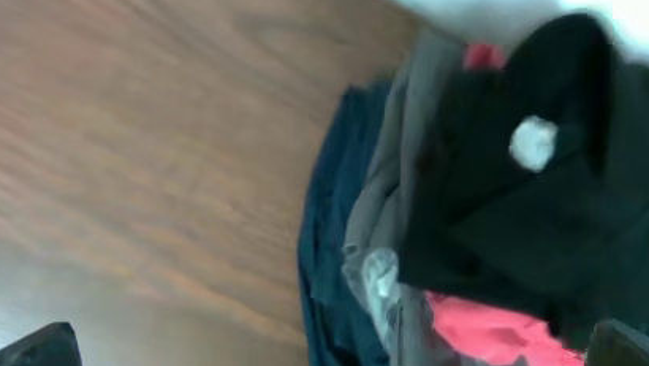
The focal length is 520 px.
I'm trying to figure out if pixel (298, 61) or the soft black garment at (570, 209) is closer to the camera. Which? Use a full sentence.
For pixel (298, 61) versus the soft black garment at (570, 209), closer to the camera is the soft black garment at (570, 209).
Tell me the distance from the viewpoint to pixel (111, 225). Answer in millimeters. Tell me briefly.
The range from the camera to pixel (111, 225) is 406 mm.
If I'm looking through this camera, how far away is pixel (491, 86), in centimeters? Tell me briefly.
Pixel (491, 86) is at a depth of 34.6 cm.
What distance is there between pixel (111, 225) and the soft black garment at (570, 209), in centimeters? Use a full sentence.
The vector from pixel (111, 225) to the soft black garment at (570, 209) has a length of 33.5 cm.
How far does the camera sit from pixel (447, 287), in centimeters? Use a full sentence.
Seen from the camera, pixel (447, 287) lies at a depth of 34.0 cm.
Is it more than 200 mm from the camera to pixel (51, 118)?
Yes
